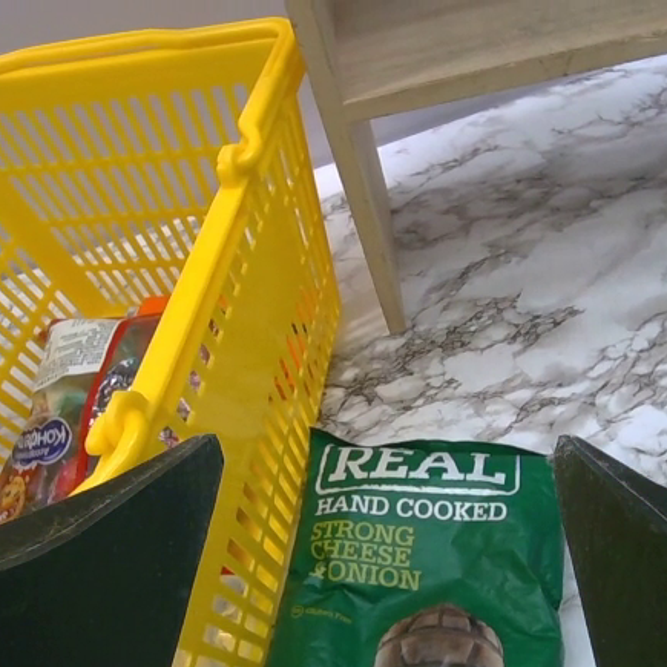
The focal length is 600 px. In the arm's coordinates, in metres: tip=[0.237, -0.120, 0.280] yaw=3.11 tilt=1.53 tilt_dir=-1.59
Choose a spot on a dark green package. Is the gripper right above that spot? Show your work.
Dark green package: pixel (417, 624)
Going straight down, the gripper lands at: (469, 653)
Gap right in the picture ~ -0.029 m
Gap up in the picture ~ 0.017 m
Picture right, in the arm's axes = (cos(yaw), sin(yaw)) = (cos(3.11), sin(3.11)) = (-1.000, 0.032)
Picture up, in the arm's axes = (-sin(yaw), cos(yaw)) = (-0.032, -1.000)
Move = gap right * picture right + gap up * picture up = -0.029 * (-1.000, 0.032) + 0.017 * (-0.032, -1.000) = (0.028, -0.018) m
New position = tip + move = (0.237, -0.120) + (0.028, -0.018) = (0.265, -0.138) m
Distance to move = sqrt(0.028**2 + (-0.018)**2) = 0.033 m
Lined up (within 0.02 m)? 0.033 >= 0.02, so no
